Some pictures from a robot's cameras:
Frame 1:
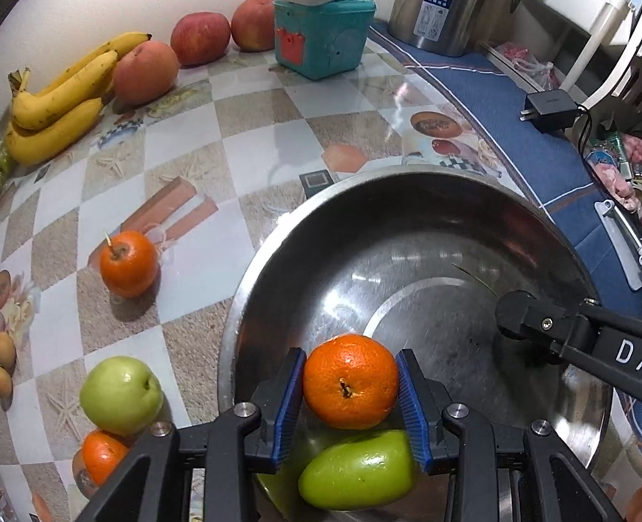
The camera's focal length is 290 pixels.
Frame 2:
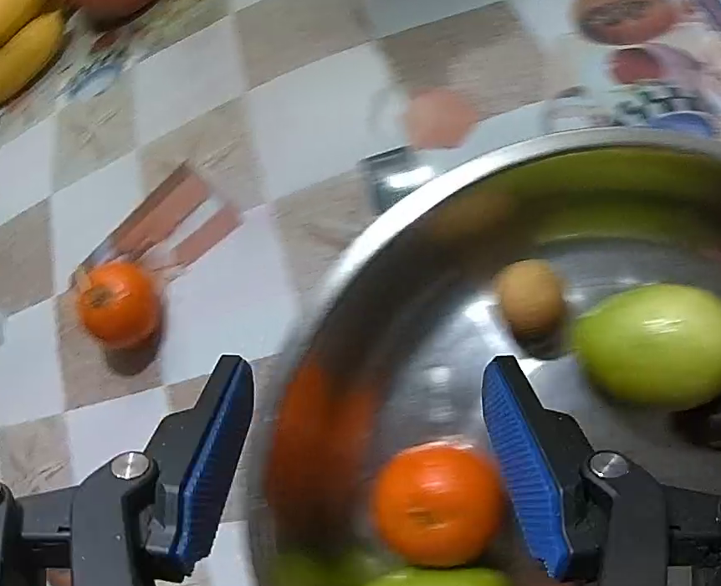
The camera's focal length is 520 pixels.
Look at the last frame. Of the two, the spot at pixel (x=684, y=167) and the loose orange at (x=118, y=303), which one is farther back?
loose orange at (x=118, y=303)
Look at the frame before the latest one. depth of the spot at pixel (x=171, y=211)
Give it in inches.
6.9
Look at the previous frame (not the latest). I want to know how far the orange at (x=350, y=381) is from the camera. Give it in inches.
3.9
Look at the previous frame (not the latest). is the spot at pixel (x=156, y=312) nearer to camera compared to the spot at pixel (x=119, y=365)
no
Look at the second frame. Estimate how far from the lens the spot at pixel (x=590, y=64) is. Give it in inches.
7.3
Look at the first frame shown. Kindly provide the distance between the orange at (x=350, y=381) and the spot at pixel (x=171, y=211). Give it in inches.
6.2
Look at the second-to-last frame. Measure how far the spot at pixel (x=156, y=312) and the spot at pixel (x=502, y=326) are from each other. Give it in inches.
7.6
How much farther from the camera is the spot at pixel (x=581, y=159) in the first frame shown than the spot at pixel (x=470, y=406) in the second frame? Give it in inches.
3.2
